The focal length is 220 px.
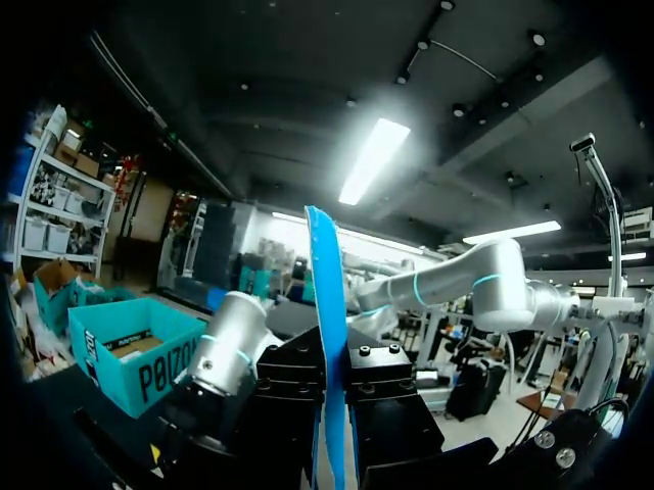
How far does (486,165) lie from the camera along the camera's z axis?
204.5 cm

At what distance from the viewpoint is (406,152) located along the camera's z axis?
7.781 feet

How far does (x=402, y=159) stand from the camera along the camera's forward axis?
99.48 inches

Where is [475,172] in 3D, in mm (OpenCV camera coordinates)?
(1876, -1044, 2260)

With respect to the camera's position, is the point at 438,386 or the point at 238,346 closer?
the point at 238,346

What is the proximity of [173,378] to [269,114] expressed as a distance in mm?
2770

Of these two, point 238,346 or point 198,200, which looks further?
point 198,200

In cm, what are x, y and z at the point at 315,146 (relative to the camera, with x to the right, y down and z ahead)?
(-24.2, -141.8, 268.1)

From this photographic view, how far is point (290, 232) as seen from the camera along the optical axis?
4.430 metres

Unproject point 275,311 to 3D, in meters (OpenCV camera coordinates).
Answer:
(-0.506, 0.533, 1.801)

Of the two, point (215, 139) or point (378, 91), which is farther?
point (215, 139)

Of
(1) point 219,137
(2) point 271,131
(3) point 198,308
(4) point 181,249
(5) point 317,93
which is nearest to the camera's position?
(3) point 198,308

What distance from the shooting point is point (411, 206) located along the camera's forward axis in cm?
360.4

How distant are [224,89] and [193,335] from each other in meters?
2.616

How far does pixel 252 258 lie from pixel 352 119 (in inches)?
71.78

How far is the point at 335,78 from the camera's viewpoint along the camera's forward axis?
5.054ft

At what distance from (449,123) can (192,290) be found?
108.35 inches

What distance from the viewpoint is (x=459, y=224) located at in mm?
3620

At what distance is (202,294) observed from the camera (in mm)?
1364

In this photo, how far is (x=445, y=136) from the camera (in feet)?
6.112

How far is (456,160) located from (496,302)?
6.946 ft

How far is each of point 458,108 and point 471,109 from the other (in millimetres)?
135

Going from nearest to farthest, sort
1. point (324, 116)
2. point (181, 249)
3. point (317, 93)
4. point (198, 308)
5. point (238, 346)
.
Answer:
point (238, 346) < point (198, 308) < point (317, 93) < point (324, 116) < point (181, 249)
